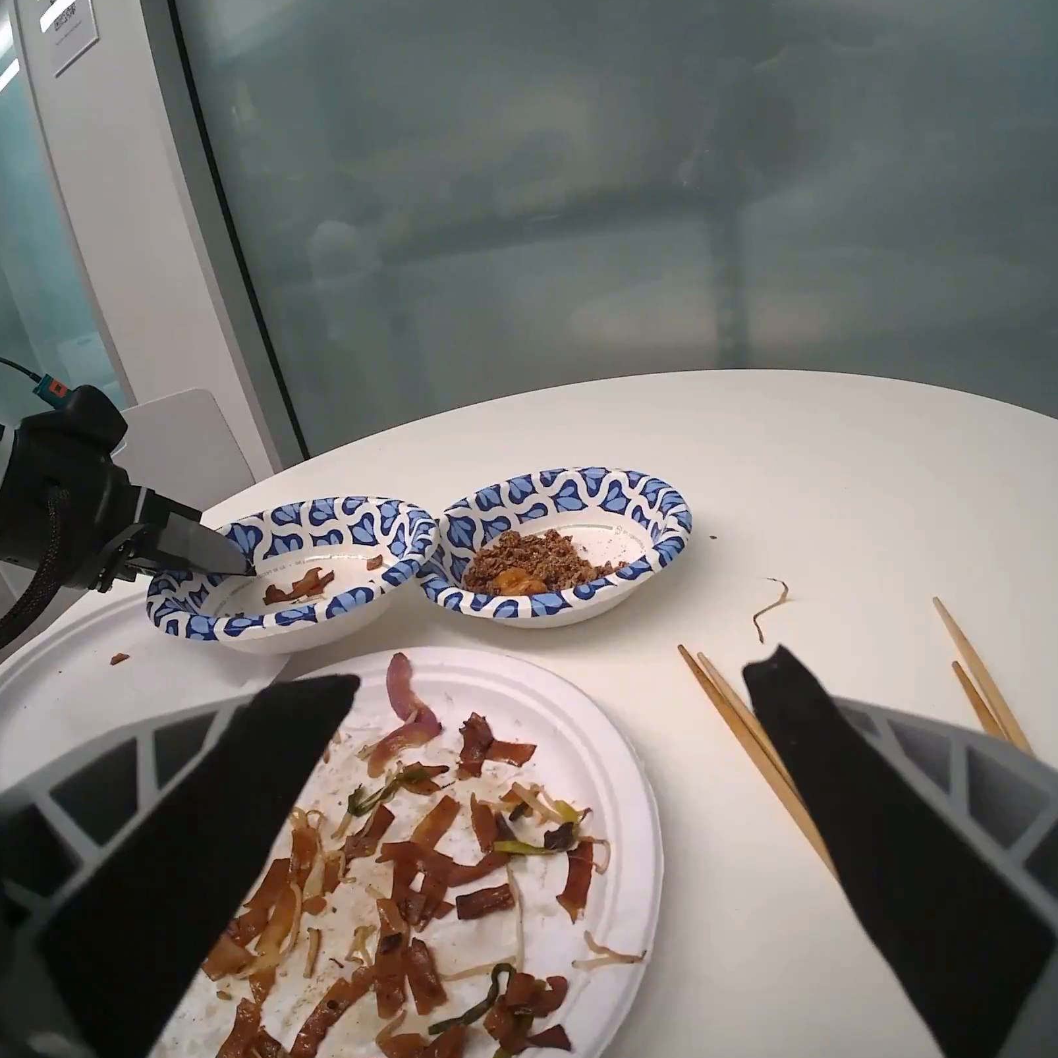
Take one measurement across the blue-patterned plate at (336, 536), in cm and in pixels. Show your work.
Physical size ≈ 18.3 cm
Edges: (149, 618), (436, 536)
Apparent size = √((436 − 149)² + (618 − 536)²) = 298 px
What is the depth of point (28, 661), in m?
0.42
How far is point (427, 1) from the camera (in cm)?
80.3
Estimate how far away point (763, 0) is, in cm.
63.5
